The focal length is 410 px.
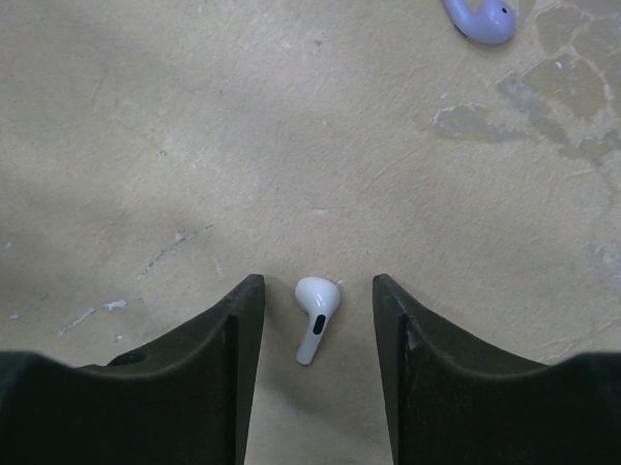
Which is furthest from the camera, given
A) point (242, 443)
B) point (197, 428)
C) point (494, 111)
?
point (494, 111)

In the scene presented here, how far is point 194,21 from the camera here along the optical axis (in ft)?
0.512

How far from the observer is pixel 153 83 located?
0.516 ft

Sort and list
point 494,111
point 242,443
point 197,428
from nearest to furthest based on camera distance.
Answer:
point 197,428 < point 242,443 < point 494,111

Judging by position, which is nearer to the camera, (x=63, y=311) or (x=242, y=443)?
(x=242, y=443)

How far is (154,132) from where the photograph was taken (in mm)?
157

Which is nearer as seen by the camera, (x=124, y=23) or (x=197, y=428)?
(x=197, y=428)

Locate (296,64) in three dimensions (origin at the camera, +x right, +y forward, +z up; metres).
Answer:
(-0.005, 0.154, 0.063)

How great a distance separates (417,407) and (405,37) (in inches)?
5.11

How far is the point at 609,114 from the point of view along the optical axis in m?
0.146

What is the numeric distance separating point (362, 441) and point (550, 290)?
0.300ft

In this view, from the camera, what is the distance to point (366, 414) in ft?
0.504

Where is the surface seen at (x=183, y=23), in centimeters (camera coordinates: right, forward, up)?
(-4.8, 15.6, 8.0)

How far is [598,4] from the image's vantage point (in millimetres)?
146

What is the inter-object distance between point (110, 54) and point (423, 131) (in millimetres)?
124

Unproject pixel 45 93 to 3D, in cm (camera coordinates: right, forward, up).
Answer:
(-10.3, 16.0, 5.4)

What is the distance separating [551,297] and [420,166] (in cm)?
6.9

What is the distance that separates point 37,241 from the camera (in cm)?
16.1

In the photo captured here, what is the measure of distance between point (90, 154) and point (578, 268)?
0.191 metres

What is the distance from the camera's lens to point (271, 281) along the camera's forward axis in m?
0.155

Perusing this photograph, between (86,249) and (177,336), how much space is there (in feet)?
0.305

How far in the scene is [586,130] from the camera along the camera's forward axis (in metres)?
0.147

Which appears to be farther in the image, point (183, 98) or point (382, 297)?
point (183, 98)
